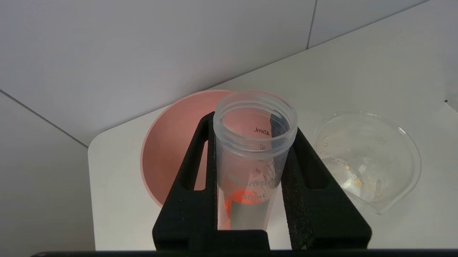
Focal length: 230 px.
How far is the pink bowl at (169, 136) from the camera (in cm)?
26.1
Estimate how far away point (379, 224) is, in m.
0.25
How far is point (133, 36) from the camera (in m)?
0.26
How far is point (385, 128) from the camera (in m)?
0.30
